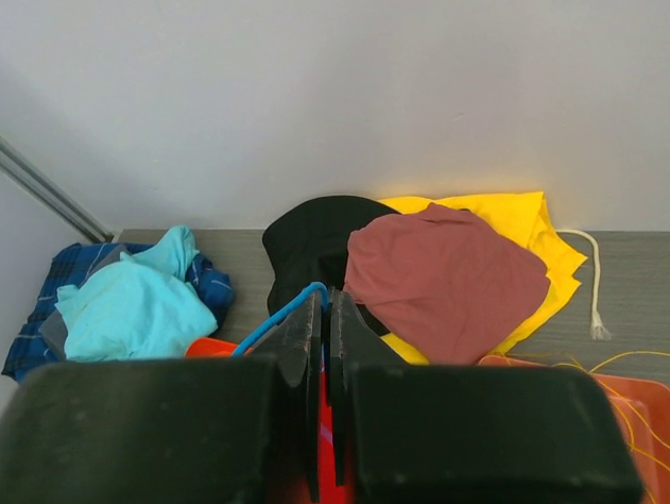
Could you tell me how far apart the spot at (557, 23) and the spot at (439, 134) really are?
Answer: 6.2 inches
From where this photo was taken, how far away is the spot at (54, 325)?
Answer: 24.2 inches
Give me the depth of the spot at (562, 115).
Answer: 16.9 inches
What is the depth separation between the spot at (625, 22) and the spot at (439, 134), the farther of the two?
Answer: 5.2 inches
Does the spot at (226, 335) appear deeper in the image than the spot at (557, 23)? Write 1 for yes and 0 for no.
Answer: 1
